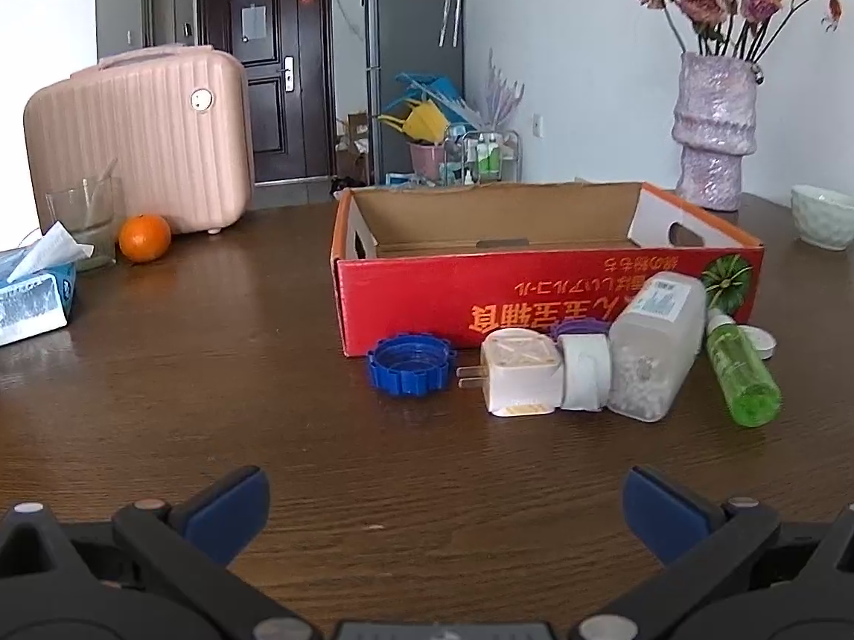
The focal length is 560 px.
[request] Pick the nearer of the pink suitcase and the white roll. Reply in plain English.
[reply] The white roll is closer to the camera.
[request] What's the blue lid's width, in inches? Reply in plain English.
[reply] Best guess: 2.1 inches.
[request] Is the white plug adapter farther from the camera than the tissue pack, or is it the other way around? Reply in plain English.
[reply] The tissue pack is deeper.
[request] Give the 3D distance separating the pink suitcase at [143, 142] and the red cardboard box at [549, 298]. Report lengths in inches. Reply in plain English.
[reply] 20.8 inches or so.
[request] checking depth order, the red cardboard box or the green spray bottle nearer the camera? Reply in plain English.
[reply] The green spray bottle sits closer.
[request] What does the white roll measure lengthwise, in inches? Reply in plain English.
[reply] 1.7 inches.
